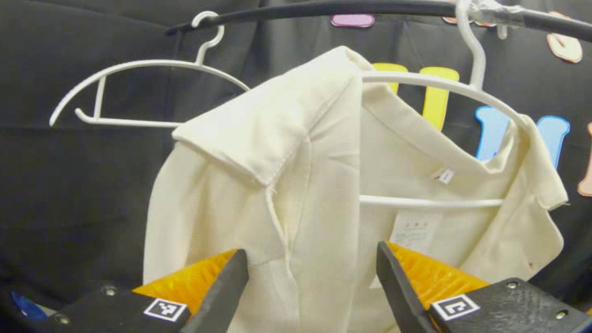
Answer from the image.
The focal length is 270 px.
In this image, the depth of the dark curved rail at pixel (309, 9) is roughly 10 in.
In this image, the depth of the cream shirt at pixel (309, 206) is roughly 6 in.
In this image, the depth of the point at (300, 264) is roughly 6 in.
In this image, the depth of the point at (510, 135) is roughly 8 in.
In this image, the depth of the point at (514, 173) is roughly 8 in.
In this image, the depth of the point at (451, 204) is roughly 8 in.
